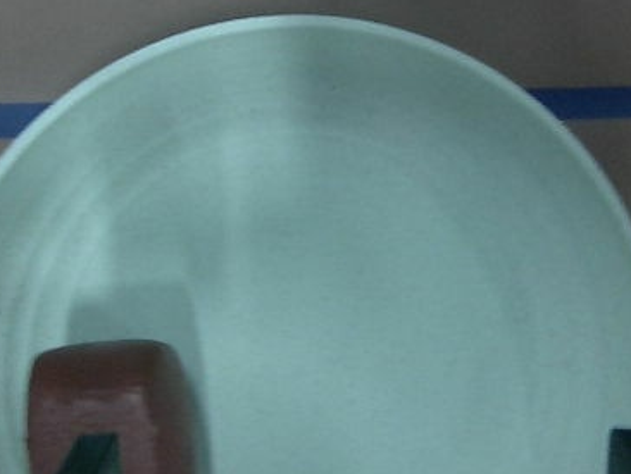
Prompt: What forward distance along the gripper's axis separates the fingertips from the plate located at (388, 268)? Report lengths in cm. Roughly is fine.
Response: 8 cm.

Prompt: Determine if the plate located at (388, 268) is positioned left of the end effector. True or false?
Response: False.

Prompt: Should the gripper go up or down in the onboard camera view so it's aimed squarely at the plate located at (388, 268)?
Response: Up.

